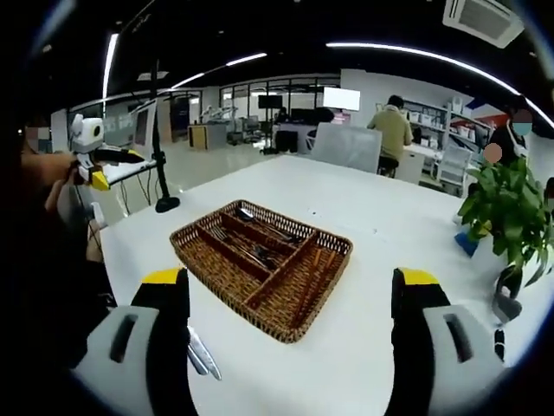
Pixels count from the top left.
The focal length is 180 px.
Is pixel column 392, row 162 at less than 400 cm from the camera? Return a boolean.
true
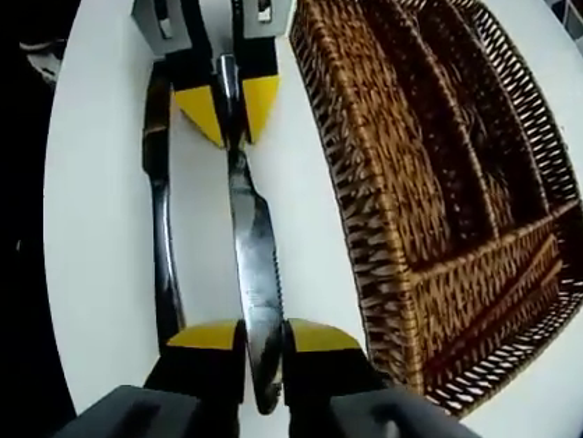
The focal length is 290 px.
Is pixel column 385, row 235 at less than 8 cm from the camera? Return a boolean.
false
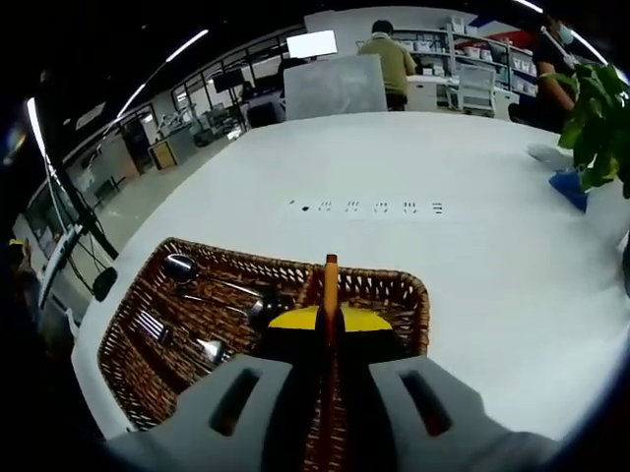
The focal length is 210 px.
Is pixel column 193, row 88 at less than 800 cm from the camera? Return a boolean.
true
